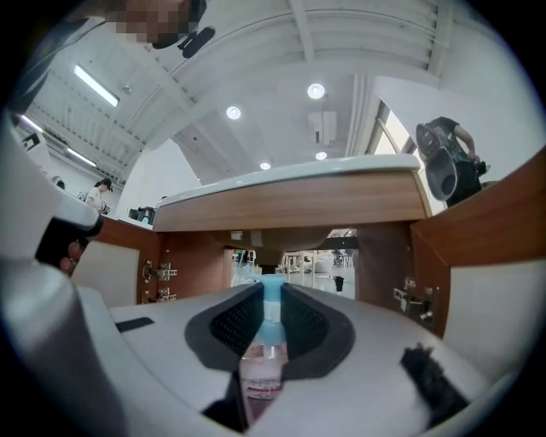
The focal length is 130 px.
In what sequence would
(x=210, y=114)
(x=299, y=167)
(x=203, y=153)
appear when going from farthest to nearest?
(x=203, y=153) → (x=210, y=114) → (x=299, y=167)

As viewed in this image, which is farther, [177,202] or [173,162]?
[173,162]

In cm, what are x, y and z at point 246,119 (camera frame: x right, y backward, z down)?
(-121.0, -449.8, -423.0)

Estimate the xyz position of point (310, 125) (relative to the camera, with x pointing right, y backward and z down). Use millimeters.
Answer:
(1378, -4262, -3719)

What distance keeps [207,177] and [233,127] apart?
169.82 inches

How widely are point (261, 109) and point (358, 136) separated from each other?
391.9 centimetres

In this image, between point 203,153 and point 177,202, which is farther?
point 203,153

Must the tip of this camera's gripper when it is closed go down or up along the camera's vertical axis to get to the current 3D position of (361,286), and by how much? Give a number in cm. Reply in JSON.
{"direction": "down", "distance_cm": 16.3}

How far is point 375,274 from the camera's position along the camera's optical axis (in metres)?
0.248

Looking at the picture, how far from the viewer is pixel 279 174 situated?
18.2 centimetres

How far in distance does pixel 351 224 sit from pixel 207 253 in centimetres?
48.9

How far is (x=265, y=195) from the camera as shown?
182 mm

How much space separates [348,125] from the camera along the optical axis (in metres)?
4.074

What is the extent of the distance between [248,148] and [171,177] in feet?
13.407

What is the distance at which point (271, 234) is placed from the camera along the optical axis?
263 mm

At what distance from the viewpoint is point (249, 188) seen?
0.195 m

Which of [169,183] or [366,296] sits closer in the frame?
[366,296]

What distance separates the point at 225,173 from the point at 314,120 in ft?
19.855

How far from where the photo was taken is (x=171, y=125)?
1.590 meters

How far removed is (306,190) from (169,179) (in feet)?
14.811

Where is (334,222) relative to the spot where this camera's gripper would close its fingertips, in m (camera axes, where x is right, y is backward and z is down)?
(0.076, -0.036, -0.050)

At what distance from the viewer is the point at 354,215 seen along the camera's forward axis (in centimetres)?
13.7

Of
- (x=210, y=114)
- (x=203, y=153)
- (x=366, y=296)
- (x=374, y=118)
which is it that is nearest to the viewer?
(x=366, y=296)

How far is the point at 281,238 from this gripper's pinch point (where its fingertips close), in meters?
0.162

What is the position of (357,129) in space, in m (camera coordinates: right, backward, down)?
(3.004, -3.635, -3.315)

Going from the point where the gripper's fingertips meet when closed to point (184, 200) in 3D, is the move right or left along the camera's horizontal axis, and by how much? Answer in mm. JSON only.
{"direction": "left", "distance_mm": 194}

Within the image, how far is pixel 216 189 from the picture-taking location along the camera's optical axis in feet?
0.720
